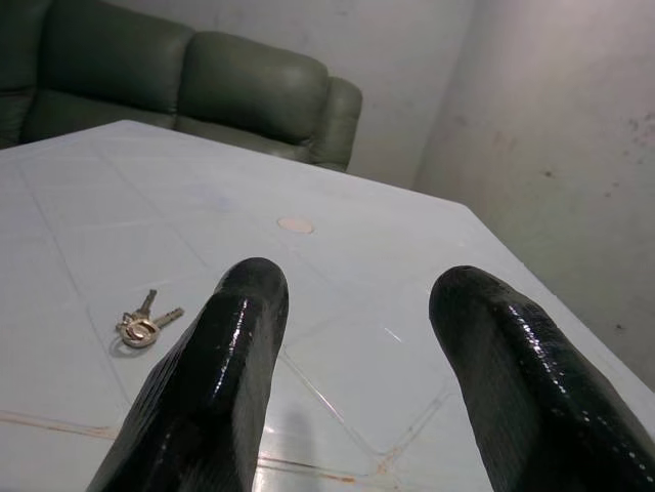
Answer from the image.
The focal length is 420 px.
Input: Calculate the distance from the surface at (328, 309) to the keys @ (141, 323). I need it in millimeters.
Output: A string stretched from the surface at (328, 309) to the keys @ (141, 323) would measure 161 mm.
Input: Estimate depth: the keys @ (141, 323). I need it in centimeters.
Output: The depth of the keys @ (141, 323) is 28.9 cm.
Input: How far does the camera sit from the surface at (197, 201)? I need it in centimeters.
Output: The distance from the camera to the surface at (197, 201) is 55.1 cm.
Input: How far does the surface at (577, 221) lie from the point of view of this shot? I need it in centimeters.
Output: The distance from the camera to the surface at (577, 221) is 88.8 cm.
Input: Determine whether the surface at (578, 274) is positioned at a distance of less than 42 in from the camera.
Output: yes
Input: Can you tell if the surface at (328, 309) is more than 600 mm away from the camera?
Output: no
